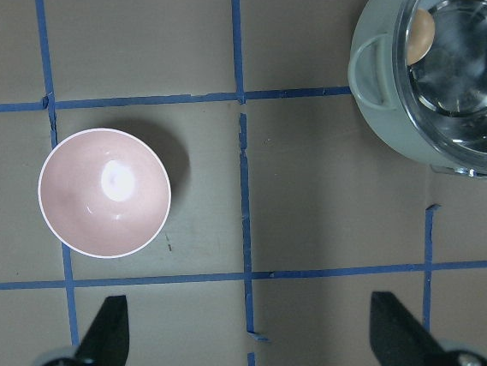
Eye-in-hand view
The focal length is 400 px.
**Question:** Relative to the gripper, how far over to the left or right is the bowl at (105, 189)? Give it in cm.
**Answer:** 15.3 to the left

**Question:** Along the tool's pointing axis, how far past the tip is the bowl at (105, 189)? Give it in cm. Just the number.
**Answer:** 34.5

